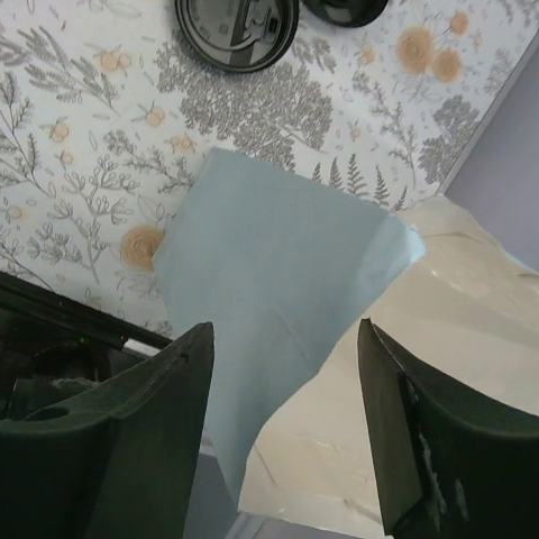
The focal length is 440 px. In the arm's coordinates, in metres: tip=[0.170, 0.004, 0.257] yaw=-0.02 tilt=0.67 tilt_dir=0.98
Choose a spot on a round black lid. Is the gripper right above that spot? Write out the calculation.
Round black lid: at (240, 36)
Where the gripper would land: (179, 216)
Error right in the image ≈ 0.061 m
Error up in the image ≈ 0.131 m
Image right, in the arm's axes = (cos(yaw), sin(yaw)) = (cos(-0.02), sin(-0.02)) = (1.000, -0.020)
Image up, in the arm's axes = (-sin(yaw), cos(yaw)) = (0.020, 1.000)
Move = error right × image right + error up × image up = 0.061 × (1.000, -0.020) + 0.131 × (0.020, 1.000) = (0.064, 0.130) m
Target = tip + move = (0.170, 0.004) + (0.064, 0.130) = (0.234, 0.134) m
Distance to move = √(0.064² + 0.130²) = 0.145 m
Lined up (within 0.02 m)? 0.145 ≥ 0.02, so no
